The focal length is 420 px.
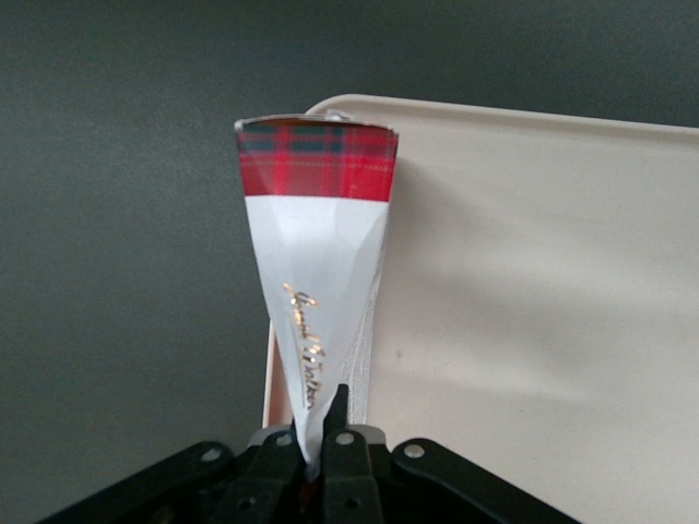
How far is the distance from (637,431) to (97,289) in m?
0.304

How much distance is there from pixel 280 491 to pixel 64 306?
0.203 meters

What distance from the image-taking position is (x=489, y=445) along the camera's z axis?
232mm

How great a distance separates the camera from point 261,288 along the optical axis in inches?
8.91

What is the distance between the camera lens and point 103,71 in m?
0.215

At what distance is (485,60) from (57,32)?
0.217 meters

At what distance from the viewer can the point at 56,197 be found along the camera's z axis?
22.3cm

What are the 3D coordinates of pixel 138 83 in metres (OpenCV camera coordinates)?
(-0.110, -0.095, 0.216)

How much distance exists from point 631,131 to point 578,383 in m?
0.133

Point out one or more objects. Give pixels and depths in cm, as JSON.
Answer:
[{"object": "red cookie box", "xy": [315, 295], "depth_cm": 11.6}]

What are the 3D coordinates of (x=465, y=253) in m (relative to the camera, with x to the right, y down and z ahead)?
(0.059, -0.007, 0.221)

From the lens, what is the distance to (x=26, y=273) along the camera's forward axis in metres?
0.228

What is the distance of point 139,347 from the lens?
23.2cm

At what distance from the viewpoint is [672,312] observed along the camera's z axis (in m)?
0.223

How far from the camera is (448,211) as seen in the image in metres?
0.219
